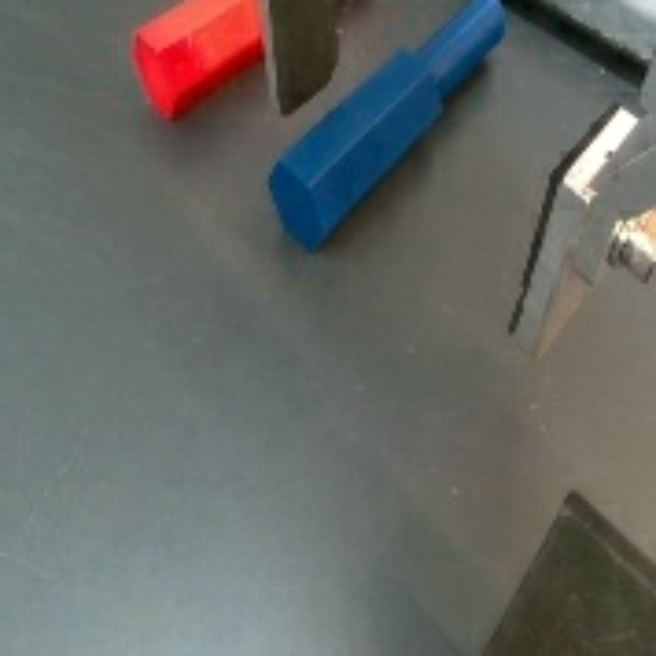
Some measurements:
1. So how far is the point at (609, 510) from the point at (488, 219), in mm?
73 millimeters
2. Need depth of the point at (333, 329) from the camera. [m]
0.155 meters
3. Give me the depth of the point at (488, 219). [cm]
17.2 centimeters
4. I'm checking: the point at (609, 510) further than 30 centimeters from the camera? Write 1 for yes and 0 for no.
0
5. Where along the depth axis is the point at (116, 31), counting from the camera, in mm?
215 millimeters
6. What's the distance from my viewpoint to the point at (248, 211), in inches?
6.8 inches
